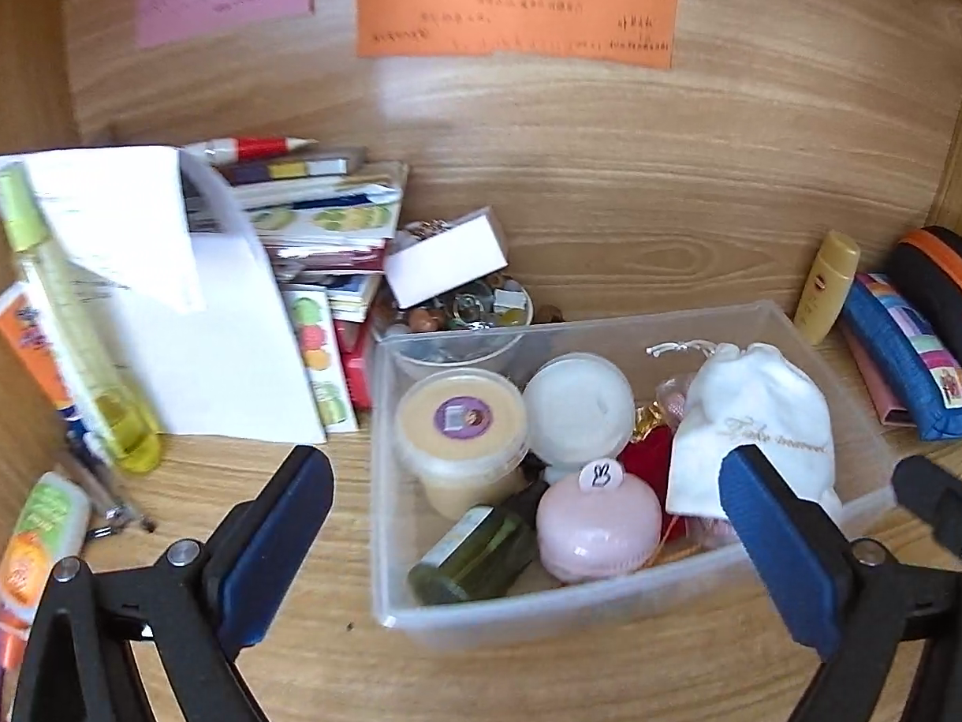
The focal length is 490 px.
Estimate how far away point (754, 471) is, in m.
0.09
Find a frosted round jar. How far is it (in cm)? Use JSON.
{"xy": [459, 422], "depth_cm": 22.9}
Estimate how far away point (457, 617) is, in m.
0.14
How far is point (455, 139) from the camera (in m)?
0.31
